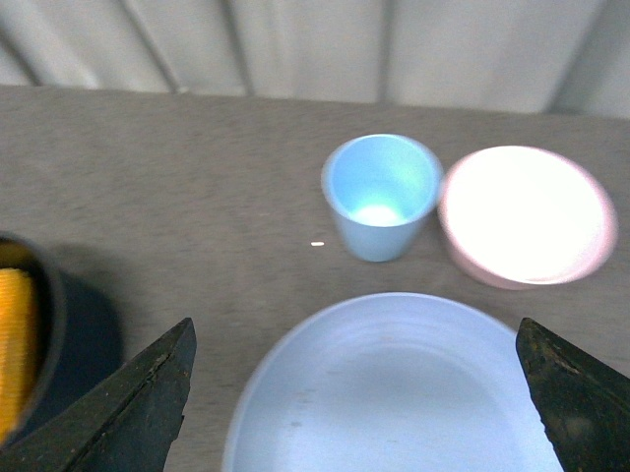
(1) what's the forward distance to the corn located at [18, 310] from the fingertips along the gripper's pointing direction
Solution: 13.1 centimetres.
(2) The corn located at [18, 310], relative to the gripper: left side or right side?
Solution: Left.
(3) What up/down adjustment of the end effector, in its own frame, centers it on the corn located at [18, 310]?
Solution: Down 10.5 centimetres.
